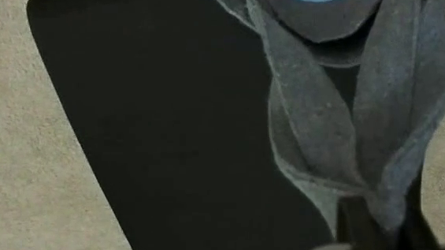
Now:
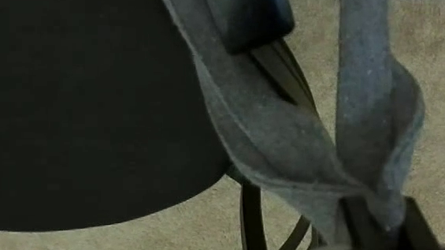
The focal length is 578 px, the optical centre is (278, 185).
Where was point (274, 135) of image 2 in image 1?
moved
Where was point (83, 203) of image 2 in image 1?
[258, 247]
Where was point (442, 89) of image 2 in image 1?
out of view
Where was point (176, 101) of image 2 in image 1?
hidden
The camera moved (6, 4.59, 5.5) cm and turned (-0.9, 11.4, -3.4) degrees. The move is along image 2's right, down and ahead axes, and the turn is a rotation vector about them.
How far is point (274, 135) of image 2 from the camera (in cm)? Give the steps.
Same point in image 1: it moved, so can't triangulate
Depth by eye ≈ 17.7 cm
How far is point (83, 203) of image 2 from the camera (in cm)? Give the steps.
Same point in image 1: (258, 247)
Lens distortion: small
With the camera's turn undone = (258, 247) rotated by (0.9, -11.4, 3.4) degrees = (137, 235)
Parallax in x = 137 - 83 = 54 px
Pixels from centre = 137 - 278 = -141 px
Depth = (focal length × move right - pixels from centre × move ahead) / parallax = (578 × 6 - (-141) × 5.5) / 54 = (3468 - (-775.5)) / 54 = 4243.5 / 54 = 78.6 cm
